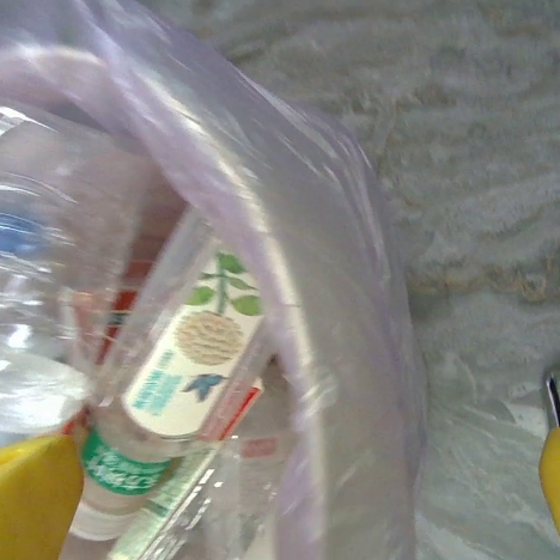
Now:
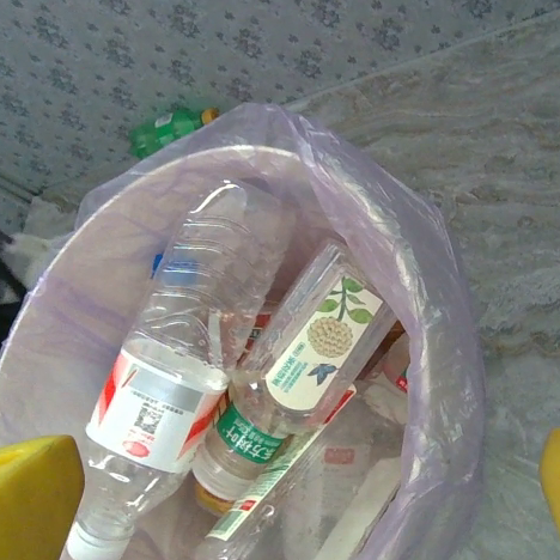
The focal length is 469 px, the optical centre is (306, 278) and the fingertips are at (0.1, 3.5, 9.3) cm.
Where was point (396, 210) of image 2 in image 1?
[265, 159]
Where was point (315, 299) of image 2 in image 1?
[179, 289]
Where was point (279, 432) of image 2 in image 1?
[160, 457]
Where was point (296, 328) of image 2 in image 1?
[157, 331]
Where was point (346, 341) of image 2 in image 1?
[233, 342]
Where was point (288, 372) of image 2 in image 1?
[156, 391]
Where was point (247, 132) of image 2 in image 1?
[33, 21]
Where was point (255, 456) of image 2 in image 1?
[132, 488]
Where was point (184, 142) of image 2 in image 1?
out of view
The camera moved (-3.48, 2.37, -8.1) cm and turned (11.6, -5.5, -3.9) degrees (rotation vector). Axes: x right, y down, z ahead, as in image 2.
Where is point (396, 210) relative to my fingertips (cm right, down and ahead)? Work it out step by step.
Match in image 1: (265, 159)
Lens distortion: small
Corrected for the turn = (265, 159) rotated by (-11.6, 5.5, 3.9) degrees = (316, 256)
Shift in x = 316 − 396 = -80 px
Pixels from centre = 316 − 306 = 10 px
Depth = (focal length × move right − pixels from centre × move ahead) / shift = (469 × (-3.48) − 10 × (-8.1)) / (-80) = (-1632.12 − (-81)) / (-80) = -1551.12 / (-80) = 19.4 cm
Right of the camera = (x − centre x) × depth / focal length = (396 − 306) × 19.4 / 469 = 3.7 cm
Down from the camera = (y − centre y) × depth / focal length = (210 − 278) × 19.4 / 469 = -2.8 cm
Offset = (right, down, depth) − fingertips = (3.7, -2.8, 19.4) − (0.1, 3.5, 9.3) = (3.6, -6.3, 10.1) cm
If I closed now, would that point be between the fingertips? no
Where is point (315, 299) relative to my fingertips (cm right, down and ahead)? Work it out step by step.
Match in image 1: (179, 289)
Lens distortion: small
Corrected for the turn = (179, 289) rotated by (-11.6, 5.5, 3.9) degrees = (220, 377)
Shift in x = 220 − 315 = -95 px
Pixels from centre = 220 − 306 = -86 px
Depth = (focal length × move right − pixels from centre × move ahead) / shift = (469 × (-3.48) − (-86) × (-8.1)) / (-95) = (-1632.12 − 696.6) / (-95) = -2328.72 / (-95) = 24.5 cm
Right of the camera = (x − centre x) × depth / focal length = (315 − 306) × 24.5 / 469 = 0.5 cm
Down from the camera = (y − centre y) × depth / focal length = (299 − 278) × 24.5 / 469 = 1.1 cm
Offset = (right, down, depth) − fingertips = (0.5, 1.1, 24.5) − (0.1, 3.5, 9.3) = (0.4, -2.4, 15.2) cm
If I closed now, would that point be between the fingertips? no
